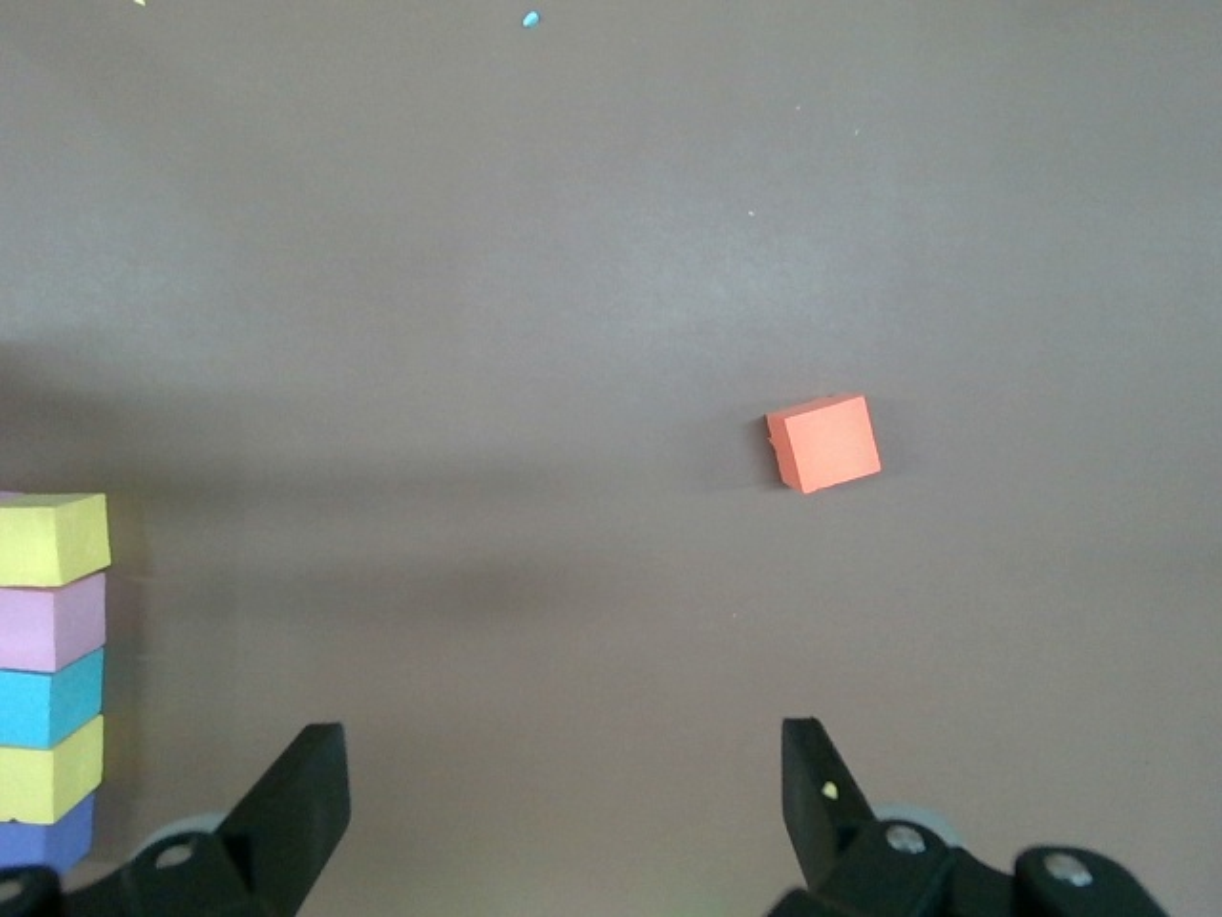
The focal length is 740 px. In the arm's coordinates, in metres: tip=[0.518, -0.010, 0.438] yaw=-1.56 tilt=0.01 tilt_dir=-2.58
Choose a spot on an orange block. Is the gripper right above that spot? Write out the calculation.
Orange block: pixel (821, 438)
Where the gripper would land: (592, 465)
Error right in the image: about 0.169 m
Error up in the image: about 0.025 m
Image right, in the arm's axes = (cos(yaw), sin(yaw)) = (cos(-1.56), sin(-1.56)) = (0.011, -1.000)
Image up, in the arm's axes = (-sin(yaw), cos(yaw)) = (1.000, 0.011)
Move = error right * image right + error up * image up = 0.169 * (0.011, -1.000) + 0.025 * (1.000, 0.011) = (0.027, -0.169) m
Target = tip + move = (0.518, -0.010) + (0.027, -0.169) = (0.545, -0.179) m
Length of the move = sqrt(0.027^2 + (-0.169)^2) = 0.171 m
Lined up (within 0.02 m)? 0.171 >= 0.02, so no
